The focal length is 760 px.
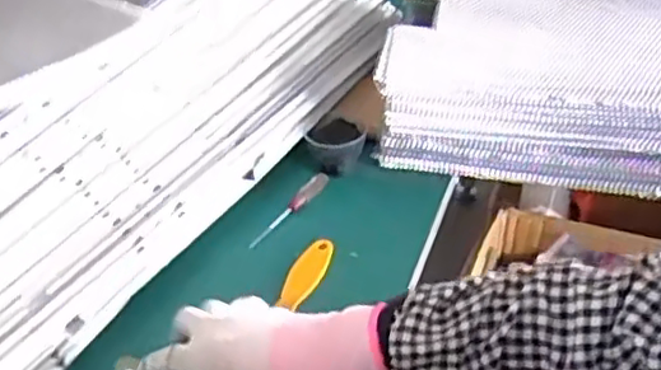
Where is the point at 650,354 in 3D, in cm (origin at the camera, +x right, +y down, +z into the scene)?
(17.4, 9.3, 42.3)

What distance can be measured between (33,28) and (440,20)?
415 mm

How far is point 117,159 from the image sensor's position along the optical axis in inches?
27.24

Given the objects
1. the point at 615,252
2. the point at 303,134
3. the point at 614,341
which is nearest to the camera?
the point at 614,341

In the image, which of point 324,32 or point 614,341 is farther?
point 324,32

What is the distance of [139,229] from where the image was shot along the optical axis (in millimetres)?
641

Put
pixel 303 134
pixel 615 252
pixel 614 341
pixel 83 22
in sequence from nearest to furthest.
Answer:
pixel 614 341 → pixel 83 22 → pixel 303 134 → pixel 615 252

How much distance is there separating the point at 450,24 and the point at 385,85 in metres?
0.120

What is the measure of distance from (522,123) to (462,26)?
0.142 metres

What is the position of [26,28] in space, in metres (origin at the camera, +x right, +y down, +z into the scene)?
(-0.298, -0.153, 0.735)

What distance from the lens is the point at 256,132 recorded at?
77.4cm

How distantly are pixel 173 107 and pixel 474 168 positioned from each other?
1.023 ft

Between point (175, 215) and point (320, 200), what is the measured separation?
18.1cm

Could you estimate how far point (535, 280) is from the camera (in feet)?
1.582

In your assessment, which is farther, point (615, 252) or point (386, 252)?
point (615, 252)

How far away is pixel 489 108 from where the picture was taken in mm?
739

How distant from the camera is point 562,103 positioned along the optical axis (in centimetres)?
71.6

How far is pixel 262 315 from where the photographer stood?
554 millimetres

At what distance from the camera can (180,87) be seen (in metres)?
0.789

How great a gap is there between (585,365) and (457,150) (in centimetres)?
35.2

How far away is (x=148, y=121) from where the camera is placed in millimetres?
733

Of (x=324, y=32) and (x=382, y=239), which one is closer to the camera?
(x=382, y=239)

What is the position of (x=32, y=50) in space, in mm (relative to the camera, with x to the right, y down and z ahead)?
(-295, -133, 741)
